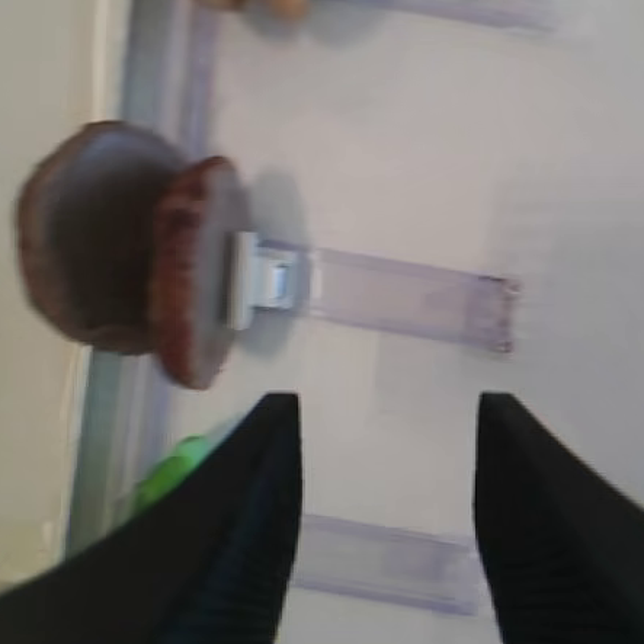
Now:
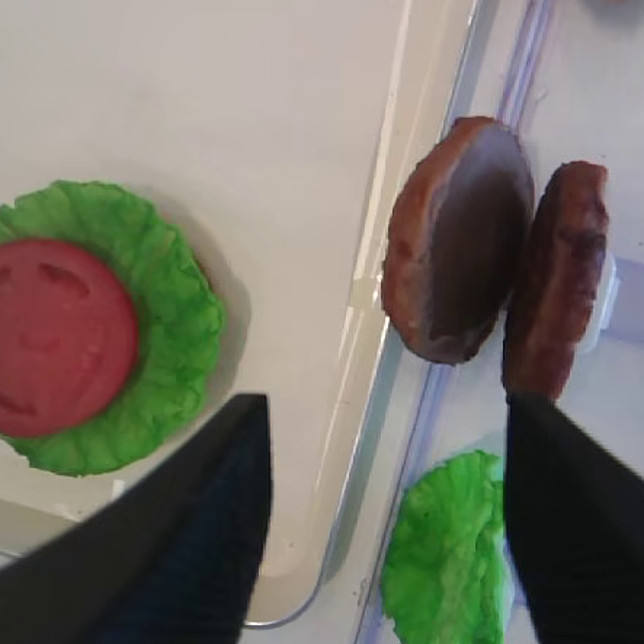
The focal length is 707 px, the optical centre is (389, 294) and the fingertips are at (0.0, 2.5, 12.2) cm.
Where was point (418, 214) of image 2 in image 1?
[28, 210]
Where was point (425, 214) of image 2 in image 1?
[36, 209]
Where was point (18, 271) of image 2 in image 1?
out of view
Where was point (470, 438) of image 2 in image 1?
[198, 432]
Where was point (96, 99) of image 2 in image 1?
out of view
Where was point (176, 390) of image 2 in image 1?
out of view
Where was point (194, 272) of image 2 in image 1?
out of view
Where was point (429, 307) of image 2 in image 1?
[72, 297]
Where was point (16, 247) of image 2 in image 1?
out of view
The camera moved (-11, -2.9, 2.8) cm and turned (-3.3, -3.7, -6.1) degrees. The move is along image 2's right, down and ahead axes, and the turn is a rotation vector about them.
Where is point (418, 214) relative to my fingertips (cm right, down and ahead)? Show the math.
In image 1: (28, 210)
Lens distortion: small
With the camera's turn undone = (28, 210) rotated by (3.3, 3.7, 6.1) degrees = (93, 137)
Shift in x = 93 − 418 = -325 px
Pixels from centre = 93 − 389 = -296 px
Depth = (focal length × move right − pixels from centre × move ahead) ÷ shift = (707 × (-11) − (-296) × 2.8) ÷ (-325) = (-7777 − (-828.8)) ÷ (-325) = -6948.2 ÷ (-325) = 21.4 cm
Right of the camera = (x − centre x) × depth ÷ focal length = (418 − 389) × 21.4 ÷ 707 = 0.9 cm
Down from the camera = (y − centre y) × depth ÷ focal length = (214 − 294) × 21.4 ÷ 707 = -2.4 cm
From the fingertips = (right, down, depth) − fingertips = (0.9, -2.4, 21.4) − (0.0, 2.5, 12.2) = (0.9, -4.9, 9.2) cm
Is that point where the fingertips would close? no
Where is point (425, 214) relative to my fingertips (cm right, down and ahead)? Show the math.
In image 1: (36, 209)
Lens distortion: small
With the camera's turn undone = (36, 209) rotated by (3.3, 3.7, 6.1) degrees = (101, 136)
Shift in x = 101 − 425 = -324 px
Pixels from centre = 101 − 389 = -288 px
Depth = (focal length × move right − pixels from centre × move ahead) ÷ shift = (707 × (-11) − (-288) × 2.8) ÷ (-324) = (-7777 − (-806.4)) ÷ (-324) = -6970.6 ÷ (-324) = 21.5 cm
Right of the camera = (x − centre x) × depth ÷ focal length = (425 − 389) × 21.5 ÷ 707 = 1.1 cm
Down from the camera = (y − centre y) × depth ÷ focal length = (214 − 294) × 21.5 ÷ 707 = -2.4 cm
From the fingertips = (right, down, depth) − fingertips = (1.1, -2.4, 21.5) − (0.0, 2.5, 12.2) = (1.1, -4.9, 9.3) cm
Is that point where the fingertips would close? no
